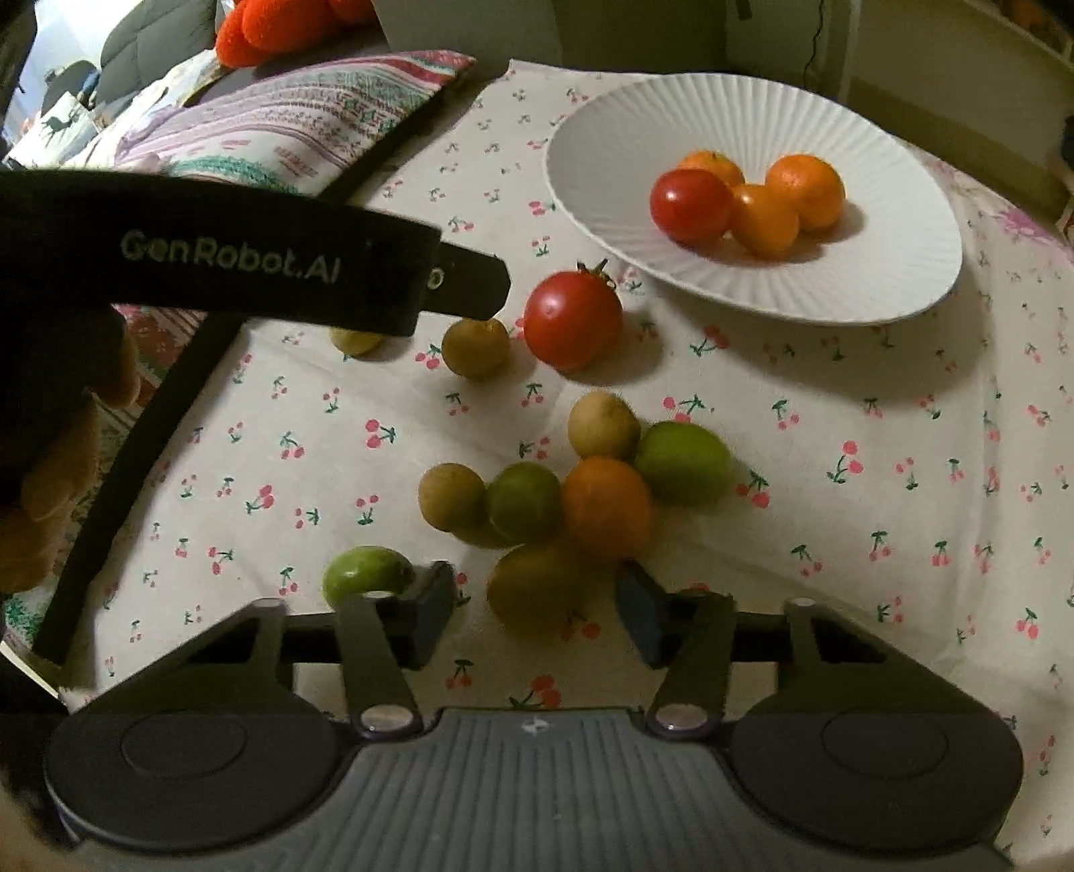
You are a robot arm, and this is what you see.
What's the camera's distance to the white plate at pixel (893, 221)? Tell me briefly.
The z-distance from the camera to the white plate at pixel (893, 221) is 7.2 inches.
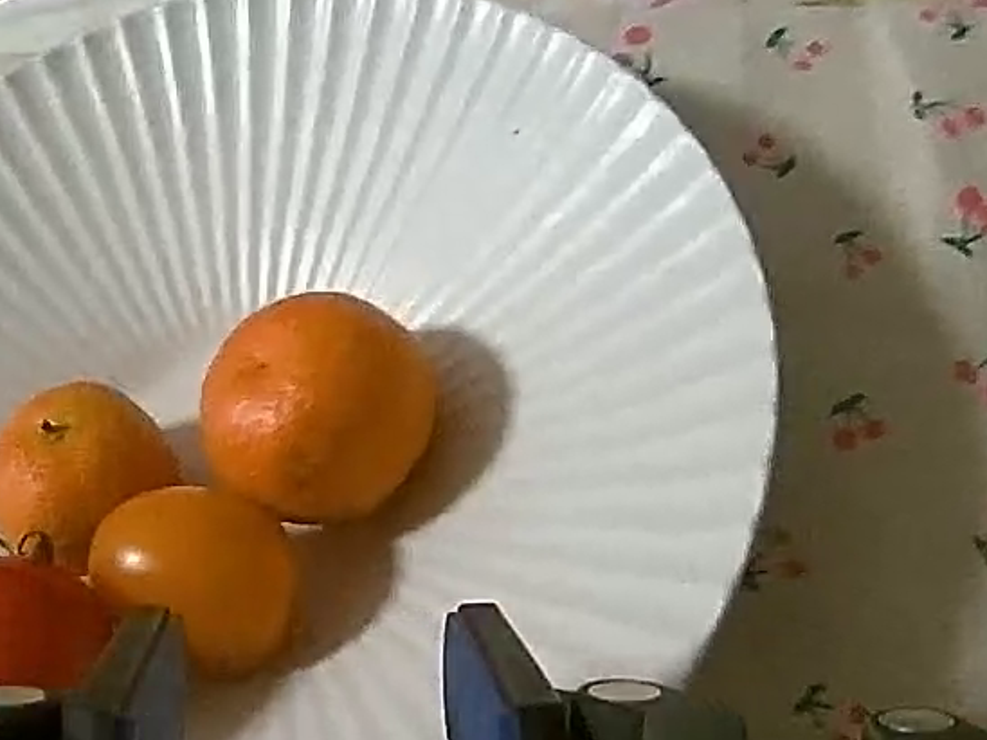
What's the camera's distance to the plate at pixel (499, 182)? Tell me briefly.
The z-distance from the camera to the plate at pixel (499, 182) is 10.3 inches.
